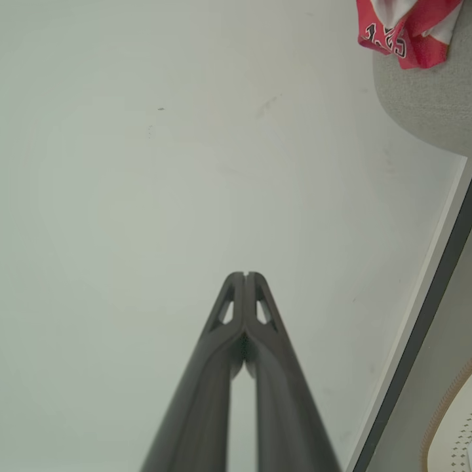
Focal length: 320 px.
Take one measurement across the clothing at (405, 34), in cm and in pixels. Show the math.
Actual size ≈ 7.2 cm
Endpoints: (358, 34), (452, 34)
Size in pixels = 452 - 358 = 94 px
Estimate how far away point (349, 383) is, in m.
0.805
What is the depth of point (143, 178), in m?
0.549
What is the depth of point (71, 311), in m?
0.655
